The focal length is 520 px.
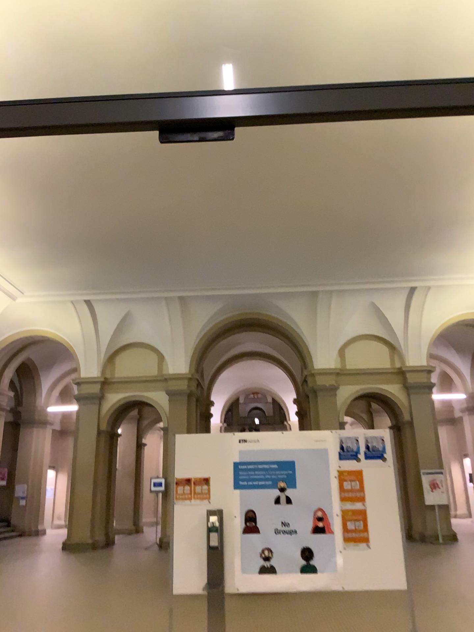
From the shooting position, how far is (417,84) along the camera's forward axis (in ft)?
4.42

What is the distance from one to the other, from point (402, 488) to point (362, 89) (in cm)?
368

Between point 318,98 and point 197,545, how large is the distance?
369cm

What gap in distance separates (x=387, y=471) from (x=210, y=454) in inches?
56.7

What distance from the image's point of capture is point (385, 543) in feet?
13.3

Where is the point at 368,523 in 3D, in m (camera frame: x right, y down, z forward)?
(1.03, 1.68, 4.11)

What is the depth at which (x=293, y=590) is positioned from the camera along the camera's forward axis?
13.1ft

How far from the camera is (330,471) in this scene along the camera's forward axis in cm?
425

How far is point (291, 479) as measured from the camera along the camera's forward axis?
13.9 ft

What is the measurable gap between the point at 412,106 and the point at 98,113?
798 millimetres

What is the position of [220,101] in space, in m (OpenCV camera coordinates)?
(-0.04, -0.53, 1.35)

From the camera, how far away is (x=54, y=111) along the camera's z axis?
1.37 meters

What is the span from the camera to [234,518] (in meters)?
4.16

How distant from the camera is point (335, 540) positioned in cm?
408

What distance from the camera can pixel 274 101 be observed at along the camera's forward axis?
134 cm

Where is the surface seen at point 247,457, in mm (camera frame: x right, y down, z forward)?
(90, 1211, 4312)
